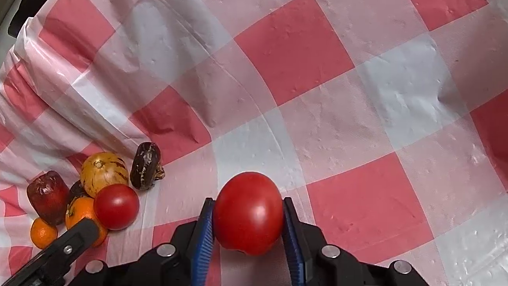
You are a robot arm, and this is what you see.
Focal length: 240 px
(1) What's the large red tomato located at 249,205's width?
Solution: 32mm
